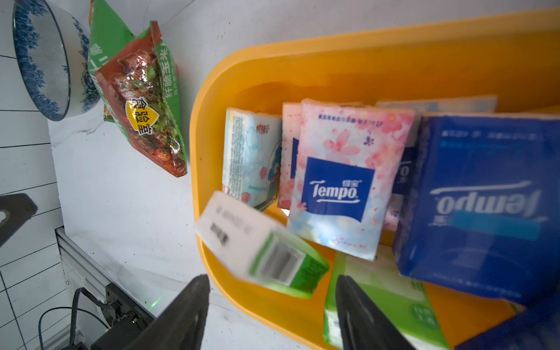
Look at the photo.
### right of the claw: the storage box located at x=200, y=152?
no

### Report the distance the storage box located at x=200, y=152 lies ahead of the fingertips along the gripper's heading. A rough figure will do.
It's 62 mm.

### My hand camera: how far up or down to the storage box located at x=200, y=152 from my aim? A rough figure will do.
Estimate: 41 mm up.

